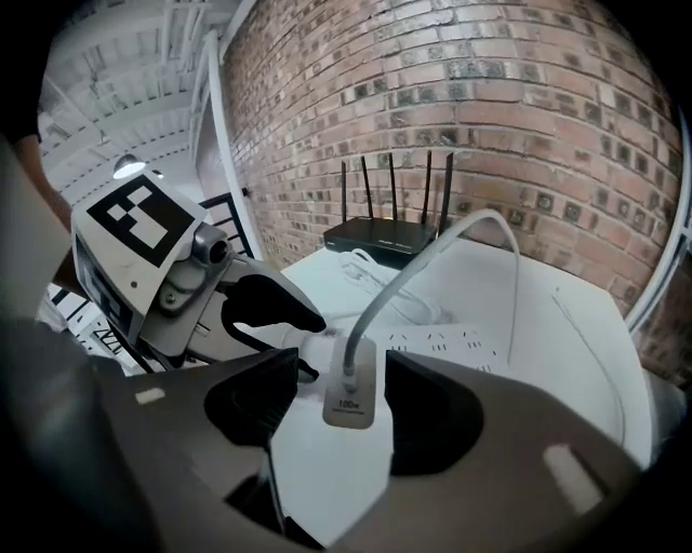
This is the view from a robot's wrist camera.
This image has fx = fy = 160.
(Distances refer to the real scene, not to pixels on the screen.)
What is the Euclidean distance between pixel <248, 163> and pixel <466, 191>?
144.3 cm
How far does the camera sit from pixel <239, 191>?
109.2 cm
Is pixel <325, 161> in front of the charger near <349, 381>, as seen from the camera?
nope
What's the distance to pixel <384, 416> from the camera position?
12.0 cm
Between the charger near <349, 381> and pixel <431, 230>, what's the distance?
37.4 cm
Along the viewing direction, how far away is pixel <431, 230>?
35.4 cm
Guess how far pixel <448, 171> is from the lens.
26.1 cm
